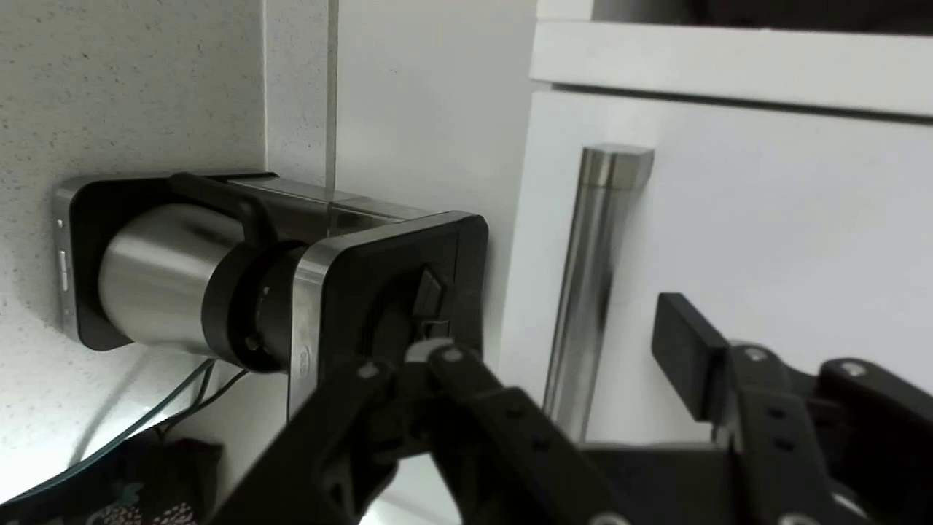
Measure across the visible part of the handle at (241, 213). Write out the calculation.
Physical size ≈ 11.4 cm
Opposite edges: (183, 172), (277, 238)
Size in pixels = √((277 - 183)² + (238 - 172)²) = 115 px
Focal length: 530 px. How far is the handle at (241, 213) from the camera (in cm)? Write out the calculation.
Distance from the camera = focal length × physical size / size in pixels = 530 × 11.4 / 115 = 52.5 cm
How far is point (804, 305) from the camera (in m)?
0.163
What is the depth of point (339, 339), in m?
0.404
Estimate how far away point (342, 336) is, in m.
0.405
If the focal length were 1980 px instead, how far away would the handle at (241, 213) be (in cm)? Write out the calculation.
Distance from the camera = focal length × physical size / size in pixels = 1980 × 11.4 / 115 = 196.3 cm
